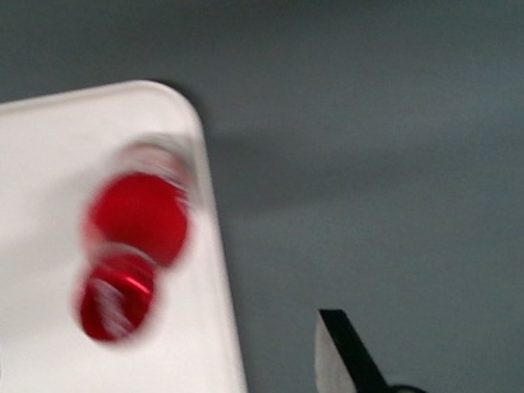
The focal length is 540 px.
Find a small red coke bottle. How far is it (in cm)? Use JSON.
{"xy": [136, 226], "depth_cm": 21.6}
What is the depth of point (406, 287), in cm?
36.7
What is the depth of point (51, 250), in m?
0.355
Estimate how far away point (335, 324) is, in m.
0.126
